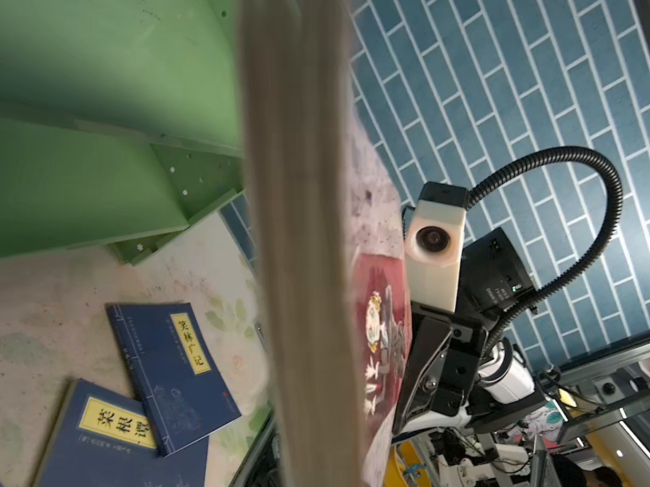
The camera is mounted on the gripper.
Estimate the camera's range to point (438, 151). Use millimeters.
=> around 740 mm
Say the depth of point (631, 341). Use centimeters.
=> around 71.6 cm
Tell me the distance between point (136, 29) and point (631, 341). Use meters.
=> around 0.963 m
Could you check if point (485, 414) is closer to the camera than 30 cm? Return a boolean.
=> false
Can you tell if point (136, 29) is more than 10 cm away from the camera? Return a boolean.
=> true
